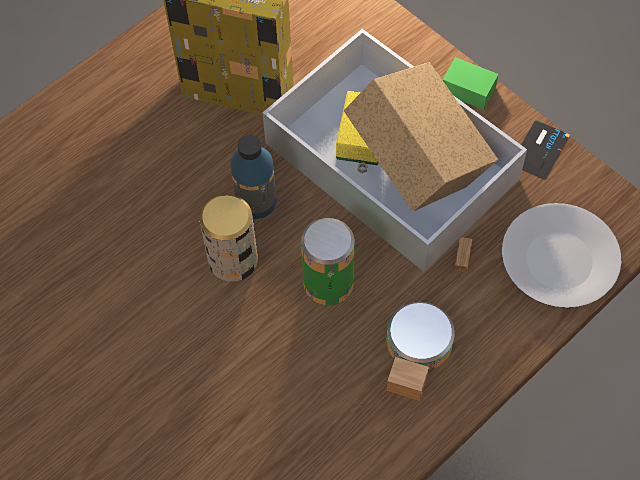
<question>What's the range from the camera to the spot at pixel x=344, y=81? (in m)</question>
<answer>The spot at pixel x=344, y=81 has a depth from the camera of 1.70m.</answer>
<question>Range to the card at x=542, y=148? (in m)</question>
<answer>In this image, the depth of the card at x=542, y=148 is roughly 1.64m.</answer>
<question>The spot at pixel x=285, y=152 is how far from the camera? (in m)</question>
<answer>From the viewpoint of this photo, the spot at pixel x=285, y=152 is 1.62m away.</answer>
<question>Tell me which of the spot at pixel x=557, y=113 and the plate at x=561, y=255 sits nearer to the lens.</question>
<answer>Out of the spot at pixel x=557, y=113 and the plate at x=561, y=255, closest to the camera is the plate at x=561, y=255.</answer>
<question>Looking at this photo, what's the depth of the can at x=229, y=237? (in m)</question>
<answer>In camera coordinates, the can at x=229, y=237 has a depth of 1.44m.</answer>
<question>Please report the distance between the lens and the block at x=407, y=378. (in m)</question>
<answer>The photo places the block at x=407, y=378 at a depth of 1.44m.</answer>
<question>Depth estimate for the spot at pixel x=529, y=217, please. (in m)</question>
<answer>From the viewpoint of this photo, the spot at pixel x=529, y=217 is 1.56m away.</answer>
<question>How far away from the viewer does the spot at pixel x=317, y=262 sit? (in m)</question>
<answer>The camera is separated from the spot at pixel x=317, y=262 by 1.42m.</answer>
